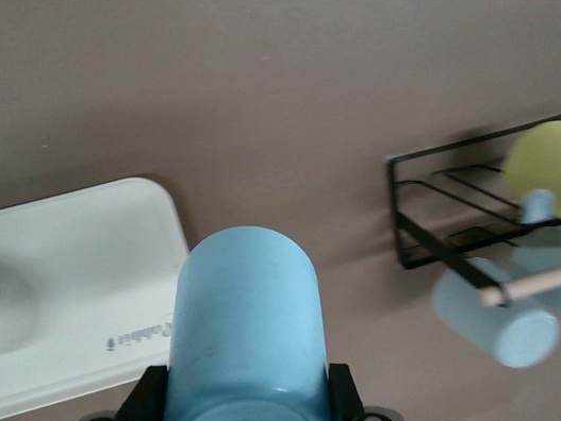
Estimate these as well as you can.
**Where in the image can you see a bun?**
no bun visible

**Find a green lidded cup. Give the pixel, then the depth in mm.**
can't see any green lidded cup

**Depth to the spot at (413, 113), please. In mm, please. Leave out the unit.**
421

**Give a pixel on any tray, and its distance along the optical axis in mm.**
(69, 254), 395 millimeters

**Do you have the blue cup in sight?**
yes

